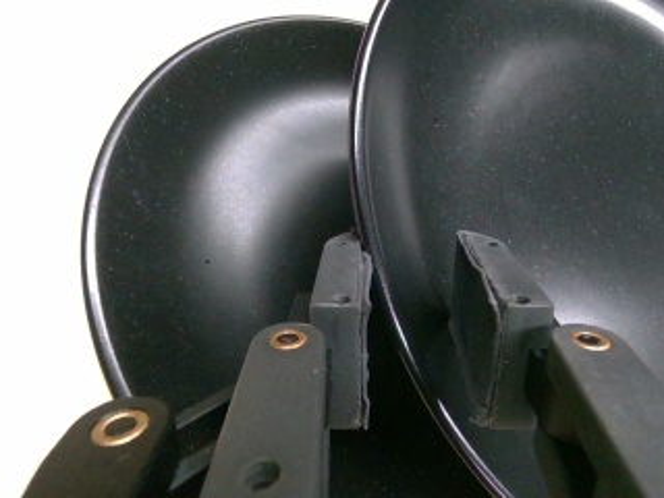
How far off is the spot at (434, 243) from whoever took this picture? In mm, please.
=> ~118 millimetres
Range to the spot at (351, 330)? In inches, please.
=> ~3.0 inches
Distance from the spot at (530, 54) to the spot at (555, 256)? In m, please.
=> ~0.078 metres
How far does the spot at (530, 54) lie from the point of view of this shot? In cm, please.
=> ~16.3 centimetres
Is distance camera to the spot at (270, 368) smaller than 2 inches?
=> No
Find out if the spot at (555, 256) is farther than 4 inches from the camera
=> Yes
